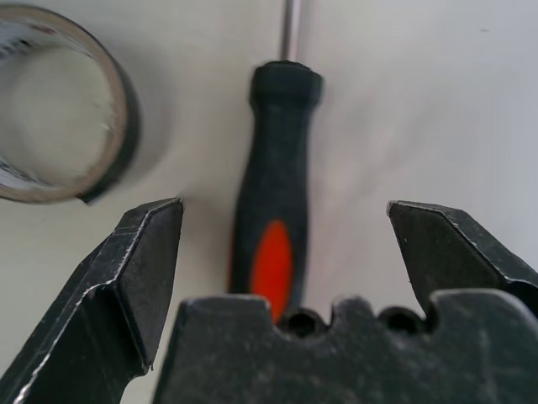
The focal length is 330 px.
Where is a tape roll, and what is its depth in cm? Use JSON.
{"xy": [50, 108], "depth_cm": 10.5}
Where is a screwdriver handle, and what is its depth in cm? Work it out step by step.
Position in the image: (272, 218)
Endpoints: (241, 187), (307, 193)
Size in pixels = sqrt((307 - 241)^2 + (193 - 187)^2) = 66 px
Actual size: about 2.2 cm
Distance = focal length * actual size / size in pixels = 330 * 2.2 / 66 = 11.0 cm
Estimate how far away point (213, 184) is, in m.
0.114
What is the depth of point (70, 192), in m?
0.097
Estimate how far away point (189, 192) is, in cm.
11.3
